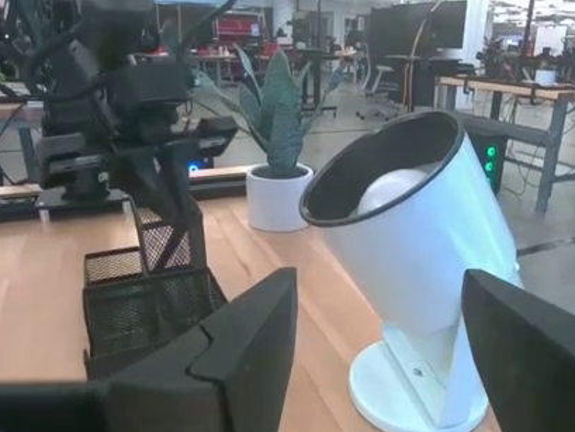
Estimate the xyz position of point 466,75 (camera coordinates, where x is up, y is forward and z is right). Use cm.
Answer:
(107.7, 337.6, 136.5)

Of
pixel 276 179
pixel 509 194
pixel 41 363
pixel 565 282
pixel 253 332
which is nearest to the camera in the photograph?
pixel 253 332

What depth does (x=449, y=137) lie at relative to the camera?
0.267 m

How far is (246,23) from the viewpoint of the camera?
15.385 ft

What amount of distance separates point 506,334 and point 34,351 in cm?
42.0

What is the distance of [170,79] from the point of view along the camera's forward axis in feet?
1.367

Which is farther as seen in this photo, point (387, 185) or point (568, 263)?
point (568, 263)

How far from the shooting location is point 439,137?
28.0 cm

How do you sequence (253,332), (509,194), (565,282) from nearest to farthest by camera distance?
(253,332), (565,282), (509,194)

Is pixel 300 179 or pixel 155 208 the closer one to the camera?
pixel 155 208

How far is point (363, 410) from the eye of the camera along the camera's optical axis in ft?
1.023

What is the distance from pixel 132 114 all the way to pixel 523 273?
7.484 feet

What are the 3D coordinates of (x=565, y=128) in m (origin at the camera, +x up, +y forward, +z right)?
(0.685, 3.352, 2.176)

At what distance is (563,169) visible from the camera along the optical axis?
3274 mm

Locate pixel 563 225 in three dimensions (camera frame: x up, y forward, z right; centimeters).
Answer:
(-6.3, 277.6, 178.4)

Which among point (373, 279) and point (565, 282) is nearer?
point (373, 279)

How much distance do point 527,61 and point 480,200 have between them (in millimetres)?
3616

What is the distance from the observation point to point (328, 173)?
30.8 cm

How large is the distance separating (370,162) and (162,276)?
0.697 ft

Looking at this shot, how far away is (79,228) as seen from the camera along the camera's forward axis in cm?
66.0

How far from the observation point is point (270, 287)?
0.091m

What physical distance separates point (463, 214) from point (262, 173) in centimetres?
44.9

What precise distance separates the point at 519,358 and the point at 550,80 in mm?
3613
